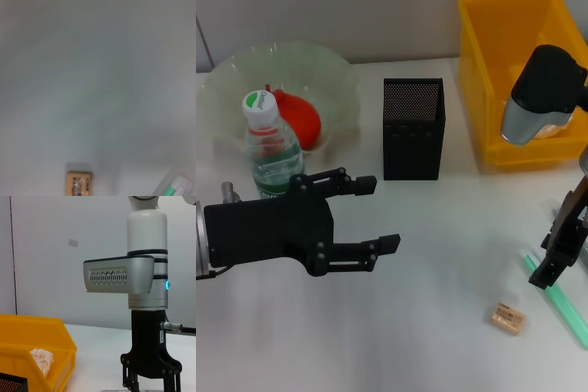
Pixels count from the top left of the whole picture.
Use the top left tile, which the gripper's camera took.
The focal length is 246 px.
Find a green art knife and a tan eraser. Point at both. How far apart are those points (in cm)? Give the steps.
Green art knife: pixel (174, 188), depth ≈ 19.7 cm
Tan eraser: pixel (79, 184), depth ≈ 20.7 cm
Gap in the image plane ≈ 7.6 cm
Depth gap = 20.7 - 19.7 = 1.0 cm
Distance = √(gap in the image plane² + depth gap²) = √(7.6² + 1.0²) = 7.7 cm
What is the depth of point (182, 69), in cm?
21.5
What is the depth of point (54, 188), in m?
0.218
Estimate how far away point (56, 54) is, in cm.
23.4
